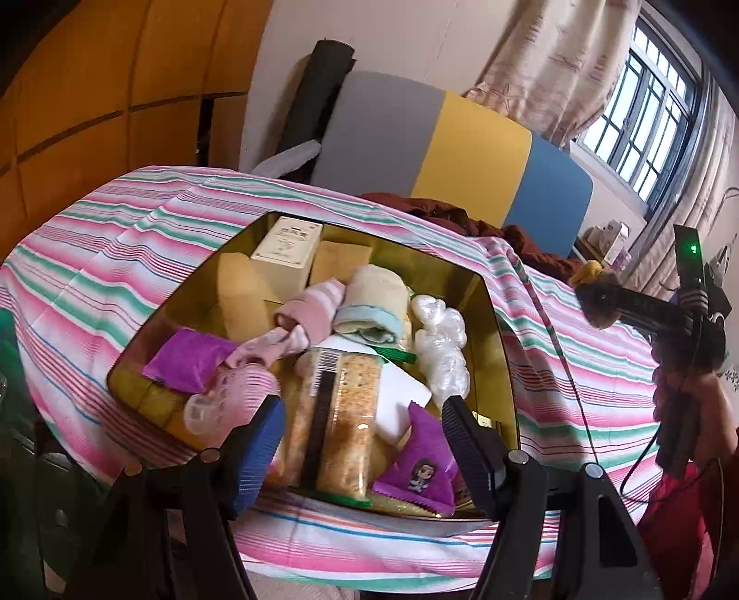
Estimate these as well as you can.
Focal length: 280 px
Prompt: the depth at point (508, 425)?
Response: 7.1 inches

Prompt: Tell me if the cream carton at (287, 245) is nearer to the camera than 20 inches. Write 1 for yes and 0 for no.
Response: 1

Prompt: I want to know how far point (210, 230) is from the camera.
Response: 13.2 inches

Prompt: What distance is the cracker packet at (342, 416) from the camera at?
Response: 6.5 inches

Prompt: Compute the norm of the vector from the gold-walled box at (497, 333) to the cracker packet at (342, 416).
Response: 6.6 inches

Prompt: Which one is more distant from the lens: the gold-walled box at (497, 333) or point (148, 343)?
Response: the gold-walled box at (497, 333)

